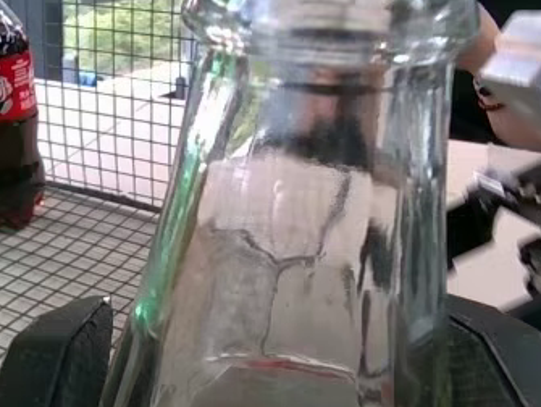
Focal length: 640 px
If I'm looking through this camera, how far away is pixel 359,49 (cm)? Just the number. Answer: 7.3
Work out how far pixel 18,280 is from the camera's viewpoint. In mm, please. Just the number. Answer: 315
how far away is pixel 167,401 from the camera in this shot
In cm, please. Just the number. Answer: 7.1
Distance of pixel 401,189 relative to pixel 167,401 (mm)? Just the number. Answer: 36
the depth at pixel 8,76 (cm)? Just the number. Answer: 32.3
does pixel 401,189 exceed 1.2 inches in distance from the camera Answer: Yes.
